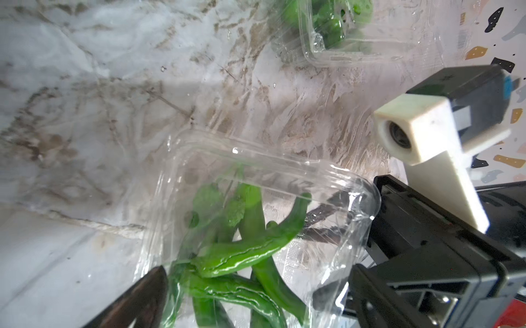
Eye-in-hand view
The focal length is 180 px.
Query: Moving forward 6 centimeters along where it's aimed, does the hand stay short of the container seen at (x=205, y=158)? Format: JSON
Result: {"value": true}
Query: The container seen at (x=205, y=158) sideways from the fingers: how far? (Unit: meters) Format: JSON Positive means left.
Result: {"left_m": 0.048}
